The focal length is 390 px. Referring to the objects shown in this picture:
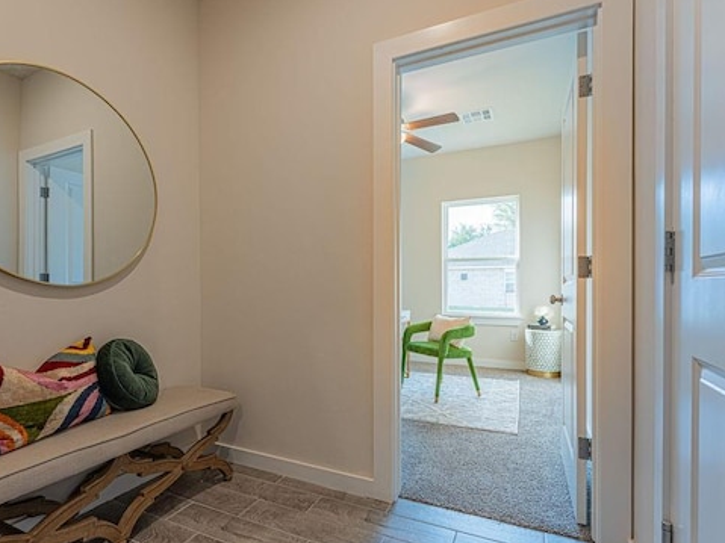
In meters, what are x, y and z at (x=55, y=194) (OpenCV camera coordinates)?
(-1.31, -0.33, 1.54)

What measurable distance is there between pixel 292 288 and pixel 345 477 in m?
0.96

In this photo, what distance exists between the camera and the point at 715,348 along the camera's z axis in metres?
0.84

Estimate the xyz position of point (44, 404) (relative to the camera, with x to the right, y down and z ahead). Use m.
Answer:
(-1.11, 0.46, 1.22)

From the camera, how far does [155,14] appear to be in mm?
2016

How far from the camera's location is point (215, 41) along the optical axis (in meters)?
2.22

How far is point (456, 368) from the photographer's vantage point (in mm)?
4793

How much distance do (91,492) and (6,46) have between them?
5.57 ft

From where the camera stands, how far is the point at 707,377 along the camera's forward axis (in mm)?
886

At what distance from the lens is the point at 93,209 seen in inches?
65.8

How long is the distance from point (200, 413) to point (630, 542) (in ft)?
5.57

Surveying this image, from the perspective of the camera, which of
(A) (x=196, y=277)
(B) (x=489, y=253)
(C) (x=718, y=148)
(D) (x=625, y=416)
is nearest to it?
(C) (x=718, y=148)

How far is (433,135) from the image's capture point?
4495 millimetres

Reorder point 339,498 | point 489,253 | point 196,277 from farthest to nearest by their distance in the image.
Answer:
point 489,253 > point 196,277 > point 339,498

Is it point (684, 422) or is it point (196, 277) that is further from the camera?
point (196, 277)

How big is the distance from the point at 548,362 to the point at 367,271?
3.29 metres

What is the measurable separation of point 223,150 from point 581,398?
214 cm

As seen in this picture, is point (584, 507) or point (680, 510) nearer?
point (680, 510)

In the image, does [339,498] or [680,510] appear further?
[339,498]

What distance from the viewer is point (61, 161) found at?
157 cm

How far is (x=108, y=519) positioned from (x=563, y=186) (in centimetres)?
285

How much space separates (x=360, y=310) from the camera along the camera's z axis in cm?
185

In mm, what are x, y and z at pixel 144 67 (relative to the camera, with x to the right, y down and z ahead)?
(-1130, -1044, 1945)
